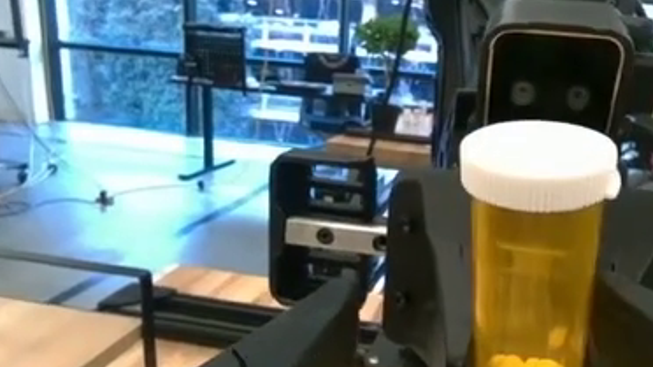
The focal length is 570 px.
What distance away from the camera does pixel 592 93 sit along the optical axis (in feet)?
0.596

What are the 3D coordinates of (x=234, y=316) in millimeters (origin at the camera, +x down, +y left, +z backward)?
(151, 101, -664)

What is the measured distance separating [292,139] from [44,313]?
398.3 centimetres

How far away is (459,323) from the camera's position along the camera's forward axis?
0.395 feet

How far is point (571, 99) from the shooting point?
185 mm

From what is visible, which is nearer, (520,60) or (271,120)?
(520,60)

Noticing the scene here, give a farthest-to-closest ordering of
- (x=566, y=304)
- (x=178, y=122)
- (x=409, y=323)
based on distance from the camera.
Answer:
1. (x=178, y=122)
2. (x=409, y=323)
3. (x=566, y=304)

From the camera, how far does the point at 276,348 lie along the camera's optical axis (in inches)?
3.00

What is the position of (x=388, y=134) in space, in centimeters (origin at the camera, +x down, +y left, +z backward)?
(-17.8, -23.2, -207.2)

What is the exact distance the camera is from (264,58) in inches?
168.61

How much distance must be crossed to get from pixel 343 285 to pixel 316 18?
4256 millimetres

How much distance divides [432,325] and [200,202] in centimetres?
374.9

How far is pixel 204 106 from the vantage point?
4381mm

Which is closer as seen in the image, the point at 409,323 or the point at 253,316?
the point at 409,323

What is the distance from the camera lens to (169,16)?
4.496 metres

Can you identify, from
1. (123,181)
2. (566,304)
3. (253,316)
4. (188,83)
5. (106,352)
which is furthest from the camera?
(188,83)

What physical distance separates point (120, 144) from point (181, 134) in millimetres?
553

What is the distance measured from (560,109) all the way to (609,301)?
0.374ft

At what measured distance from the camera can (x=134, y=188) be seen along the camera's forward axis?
3.969 metres

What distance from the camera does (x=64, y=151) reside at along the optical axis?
4577 millimetres

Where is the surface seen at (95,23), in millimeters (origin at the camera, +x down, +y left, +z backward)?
(-1210, 1723, -4689)

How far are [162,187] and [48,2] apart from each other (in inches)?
71.92

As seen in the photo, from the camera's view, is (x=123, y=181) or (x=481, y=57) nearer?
(x=481, y=57)
